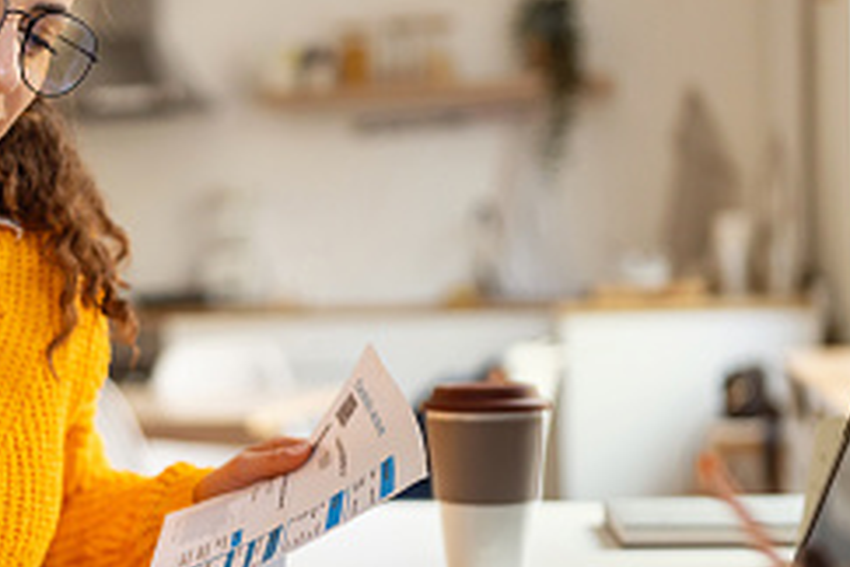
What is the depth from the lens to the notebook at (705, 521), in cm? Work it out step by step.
Edge pixels: (603, 523), (803, 520)
Physical span across the view ≈ 18.4 cm
Span in the image = √((803 - 603)² + (523 - 520)²) = 200 px
Focal length ≈ 1560 px
Depth = focal length × physical span / span in the image = 1560 × 18.4 / 200 = 143.5 cm
